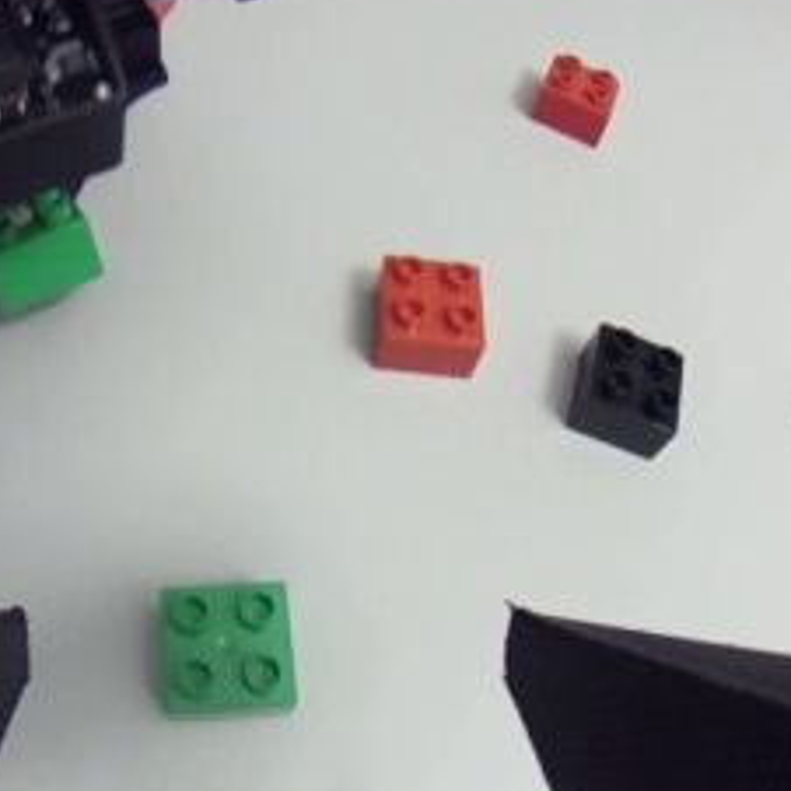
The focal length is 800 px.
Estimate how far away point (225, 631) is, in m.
0.187
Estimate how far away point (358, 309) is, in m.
0.257
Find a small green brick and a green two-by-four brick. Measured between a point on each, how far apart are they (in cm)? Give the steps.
Small green brick: pixel (225, 621), depth: about 18.8 cm
Green two-by-four brick: pixel (33, 236), depth: about 20.6 cm
Difference across the image: about 11.3 cm
Depth difference = 20.6 - 18.8 = 1.8 cm
Total distance = sqrt(difference across the image^2 + depth difference^2) = sqrt(11.3^2 + 1.8^2) = 11.4 cm
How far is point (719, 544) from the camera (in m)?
0.225
